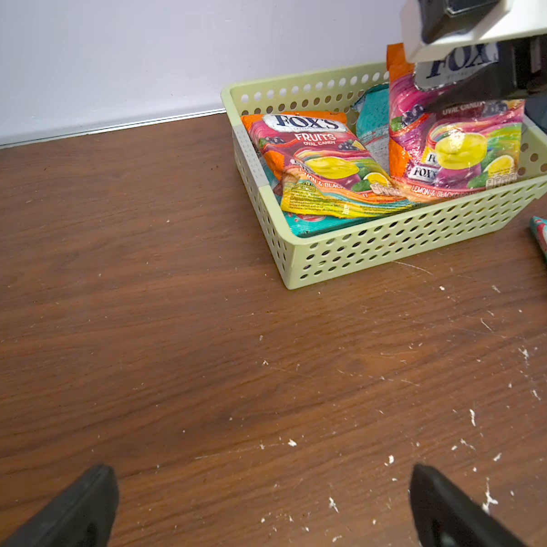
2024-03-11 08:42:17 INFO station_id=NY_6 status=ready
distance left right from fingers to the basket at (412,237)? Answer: 15.4 cm to the right
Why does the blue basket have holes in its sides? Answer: The basket is pale green, not blue; its holes look like part of the design.
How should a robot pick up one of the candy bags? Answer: Pinch it gently by a sealed edge and lift slowly.
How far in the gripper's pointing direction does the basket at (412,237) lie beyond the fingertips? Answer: 23.2 cm
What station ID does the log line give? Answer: NY_6
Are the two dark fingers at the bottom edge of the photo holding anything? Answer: No, there's only bare table between them.
